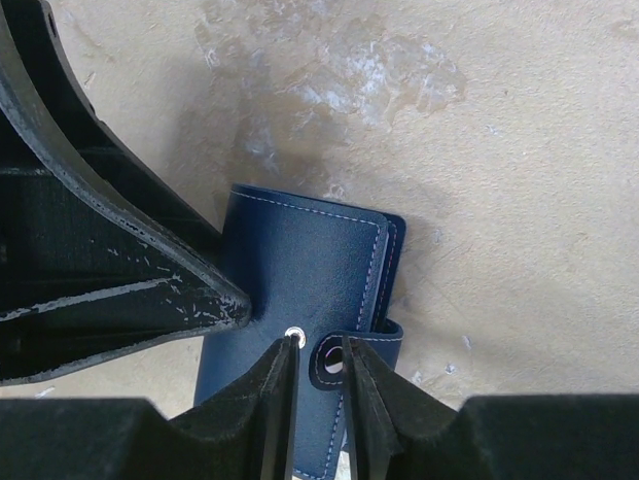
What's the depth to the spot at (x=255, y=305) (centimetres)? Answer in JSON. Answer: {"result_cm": 17.7}
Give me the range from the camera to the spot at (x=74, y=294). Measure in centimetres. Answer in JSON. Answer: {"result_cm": 13.1}
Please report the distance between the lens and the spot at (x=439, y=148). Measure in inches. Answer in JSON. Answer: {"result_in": 7.0}
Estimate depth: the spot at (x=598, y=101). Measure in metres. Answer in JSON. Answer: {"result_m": 0.159}
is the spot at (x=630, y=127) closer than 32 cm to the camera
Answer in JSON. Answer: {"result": true}
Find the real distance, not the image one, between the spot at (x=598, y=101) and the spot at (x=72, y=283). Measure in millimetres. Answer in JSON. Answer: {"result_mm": 187}
